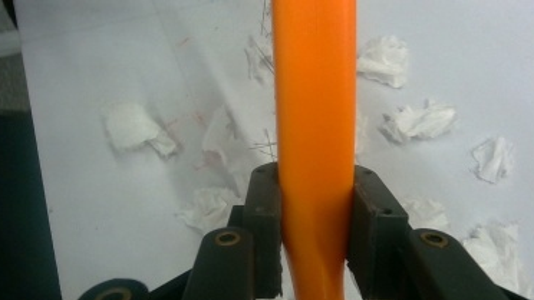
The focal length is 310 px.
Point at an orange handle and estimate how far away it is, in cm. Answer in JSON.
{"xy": [315, 23], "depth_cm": 7.8}
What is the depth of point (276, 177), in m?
0.10
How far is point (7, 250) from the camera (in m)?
0.19
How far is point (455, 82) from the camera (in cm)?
26.6
